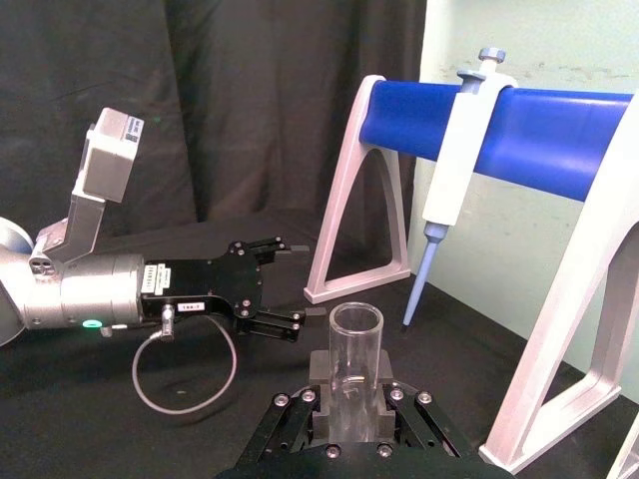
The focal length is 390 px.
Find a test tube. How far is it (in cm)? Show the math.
Position in the image: (355, 321)
Endpoints: (331, 372), (378, 372)
Size in pixels = 378 - 331 = 47 px
True size ≈ 1.6 cm
Distance = focal length × true size / size in pixels = 390 × 1.6 / 47 = 13.3 cm
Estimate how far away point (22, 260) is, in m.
0.29
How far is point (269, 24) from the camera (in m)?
0.69
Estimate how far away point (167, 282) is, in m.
0.32
